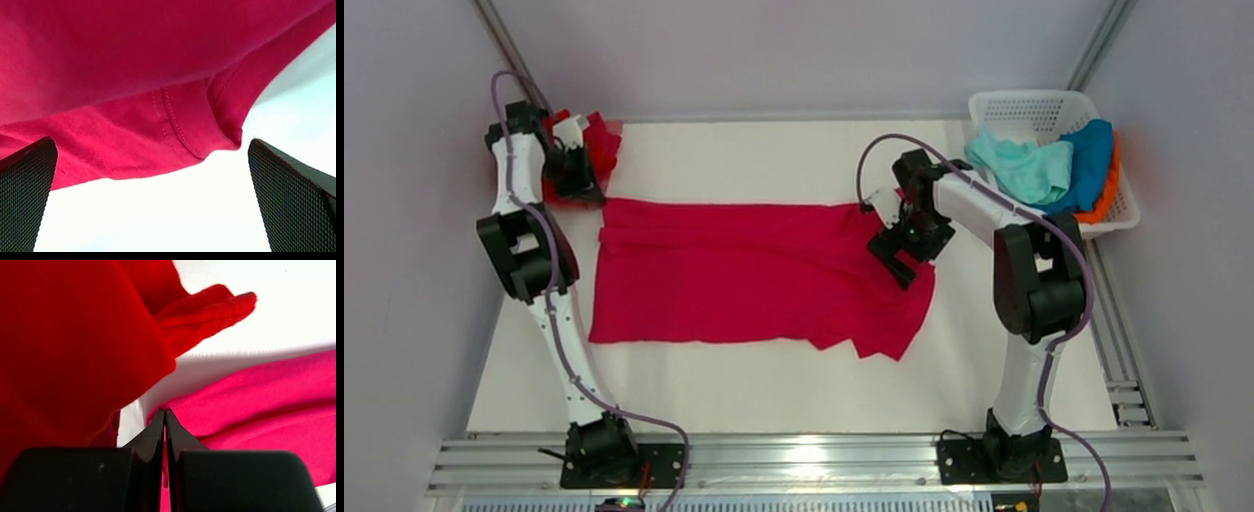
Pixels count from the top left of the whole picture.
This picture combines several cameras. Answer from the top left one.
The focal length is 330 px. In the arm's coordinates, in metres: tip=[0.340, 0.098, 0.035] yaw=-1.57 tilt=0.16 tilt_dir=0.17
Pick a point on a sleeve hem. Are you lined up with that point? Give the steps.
Sleeve hem: at (180, 123)
Spot straight below the gripper: (151, 123)
Offset right in the image ≈ 0.014 m
Offset up in the image ≈ 0.002 m
Image right, in the arm's axes = (cos(yaw), sin(yaw)) = (cos(-1.57), sin(-1.57)) = (0.001, -1.000)
Image up, in the arm's axes = (-sin(yaw), cos(yaw)) = (1.000, 0.001)
Move = offset right × image right + offset up × image up = 0.014 × (0.001, -1.000) + 0.002 × (1.000, 0.001) = (0.002, -0.014) m
Goal = tip + move = (0.340, 0.098) + (0.002, -0.014) = (0.342, 0.084) m
Distance to move = √(0.002² + (-0.014)²) = 0.014 m
Lined up (within 0.02 m)? 0.014 < 0.02, so yes
